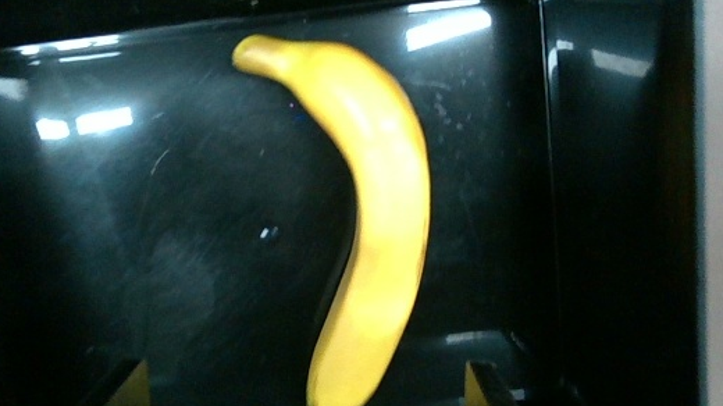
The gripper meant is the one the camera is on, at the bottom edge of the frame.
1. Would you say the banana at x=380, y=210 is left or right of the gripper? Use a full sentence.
From the hand's current position, the banana at x=380, y=210 is to the right.
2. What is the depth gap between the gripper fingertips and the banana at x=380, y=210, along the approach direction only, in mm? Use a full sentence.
Depth-wise, along the approach, the banana at x=380, y=210 lies in front of the fingers by 77 millimeters.
